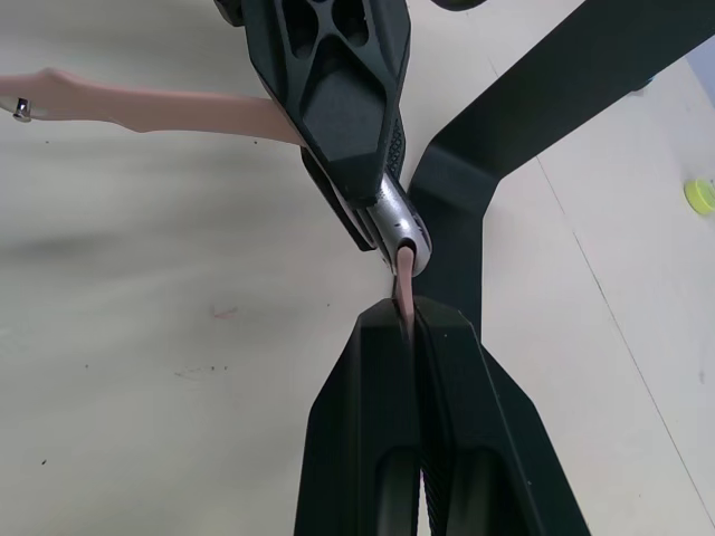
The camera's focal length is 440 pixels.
Let me know how far beyond the spot at pixel (369, 66) the spot at pixel (508, 145) sits along the viewing direction.
Options: 3.9 inches | 9.2 inches | 2.5 inches | 6.0 inches
=> 6.0 inches
Let me know how far beyond the spot at pixel (456, 359) the spot at pixel (598, 278) sits along the viewing direction.
Options: 9.2 inches | 19.2 inches
=> 9.2 inches
Let me know how far beyond the spot at pixel (498, 412) the spot at pixel (541, 65) sits along the viewing direction.
Options: 4.9 inches | 2.8 inches
=> 4.9 inches
Please report the distance between the lens and the spot at pixel (476, 404).
Options: 0.7 inches | 1.3 inches | 2.4 inches | 4.6 inches
=> 2.4 inches
How far are the spot at pixel (476, 404) and the spot at pixel (456, 359) from each other?
=> 0.3 inches
